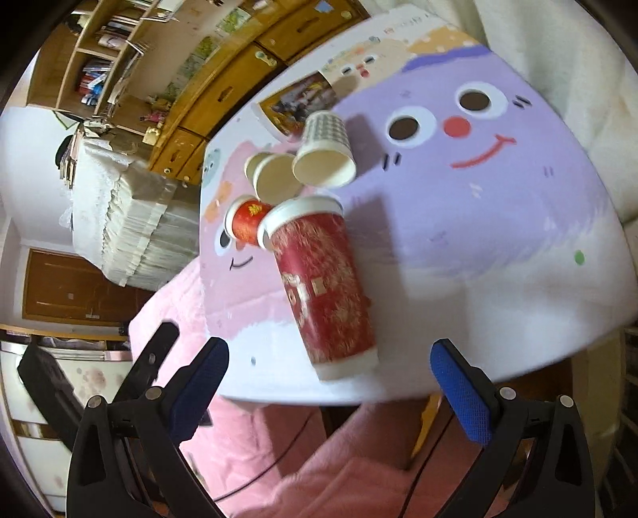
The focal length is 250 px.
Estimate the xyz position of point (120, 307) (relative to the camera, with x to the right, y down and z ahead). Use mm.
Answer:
(-2174, 341, 1866)

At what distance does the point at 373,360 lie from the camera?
21.2cm

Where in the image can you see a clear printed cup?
(297, 102)

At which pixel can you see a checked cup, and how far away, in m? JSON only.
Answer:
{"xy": [325, 150], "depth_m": 0.231}

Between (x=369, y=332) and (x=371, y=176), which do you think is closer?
(x=369, y=332)

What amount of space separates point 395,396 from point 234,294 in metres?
0.283

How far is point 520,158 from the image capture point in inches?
6.49

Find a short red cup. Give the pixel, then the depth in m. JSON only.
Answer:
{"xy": [249, 223], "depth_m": 0.291}

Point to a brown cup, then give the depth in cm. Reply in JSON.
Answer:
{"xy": [275, 177], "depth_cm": 29.9}

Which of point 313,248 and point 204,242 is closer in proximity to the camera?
point 313,248

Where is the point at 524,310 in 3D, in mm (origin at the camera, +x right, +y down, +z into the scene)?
(174, 32, 161)

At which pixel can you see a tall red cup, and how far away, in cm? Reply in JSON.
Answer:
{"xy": [323, 287], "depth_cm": 20.7}

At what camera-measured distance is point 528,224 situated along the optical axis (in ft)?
0.534

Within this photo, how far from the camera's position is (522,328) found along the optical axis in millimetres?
160

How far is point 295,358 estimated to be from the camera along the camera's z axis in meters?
0.291

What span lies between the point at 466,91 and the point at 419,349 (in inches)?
11.96

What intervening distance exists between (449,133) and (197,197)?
1.528 meters

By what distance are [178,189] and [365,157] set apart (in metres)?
1.422

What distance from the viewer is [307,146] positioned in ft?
0.768

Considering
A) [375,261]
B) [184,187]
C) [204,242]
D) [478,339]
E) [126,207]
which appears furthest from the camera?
[184,187]

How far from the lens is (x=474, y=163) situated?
0.194 m

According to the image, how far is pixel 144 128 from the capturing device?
0.943 m
